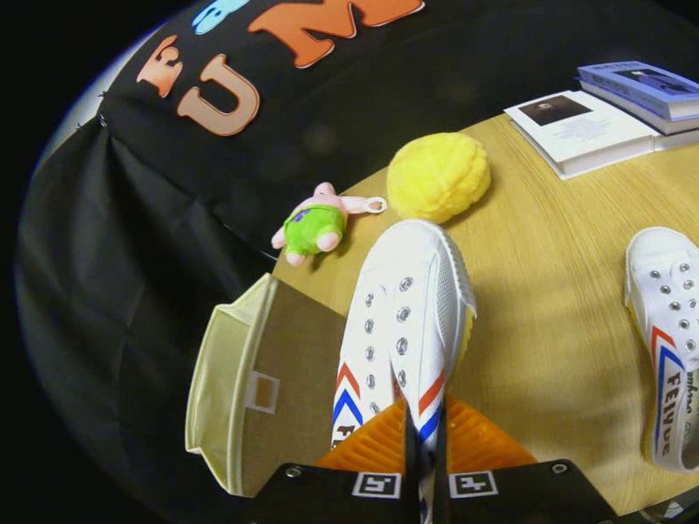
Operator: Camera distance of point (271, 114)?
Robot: ~28.8in
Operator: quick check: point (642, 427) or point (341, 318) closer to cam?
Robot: Point (642, 427)
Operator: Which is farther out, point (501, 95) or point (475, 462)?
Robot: Point (501, 95)
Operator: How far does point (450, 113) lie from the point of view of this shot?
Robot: ~24.0in
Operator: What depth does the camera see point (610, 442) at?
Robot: ~4.0in
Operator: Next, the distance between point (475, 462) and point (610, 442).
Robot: ~6.9in
